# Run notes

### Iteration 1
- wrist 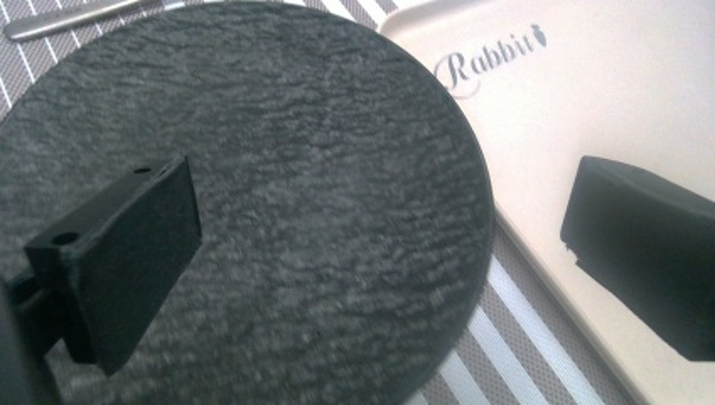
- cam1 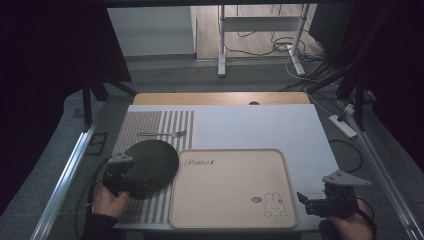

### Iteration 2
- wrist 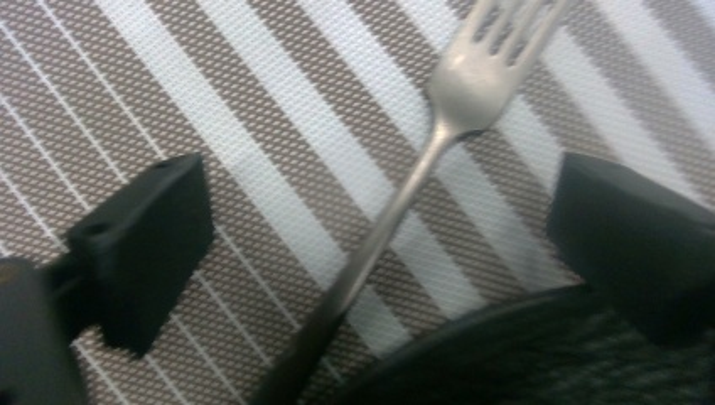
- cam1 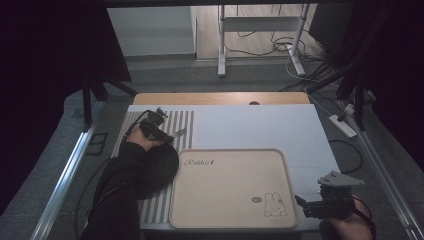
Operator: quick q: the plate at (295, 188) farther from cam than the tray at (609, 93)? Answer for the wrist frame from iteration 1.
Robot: no
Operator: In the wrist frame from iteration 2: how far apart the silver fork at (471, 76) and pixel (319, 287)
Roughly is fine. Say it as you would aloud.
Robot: seventy-four millimetres
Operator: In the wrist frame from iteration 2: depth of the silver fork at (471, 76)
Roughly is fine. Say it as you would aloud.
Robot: one hundred four millimetres
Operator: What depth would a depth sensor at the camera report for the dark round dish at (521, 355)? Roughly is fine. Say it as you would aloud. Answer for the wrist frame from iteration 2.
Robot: eighty-four millimetres
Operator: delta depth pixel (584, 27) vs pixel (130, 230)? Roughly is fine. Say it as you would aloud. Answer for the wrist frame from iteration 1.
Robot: one hundred ninety-five millimetres
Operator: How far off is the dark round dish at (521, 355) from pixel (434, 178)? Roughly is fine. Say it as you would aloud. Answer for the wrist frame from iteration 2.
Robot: fifty millimetres
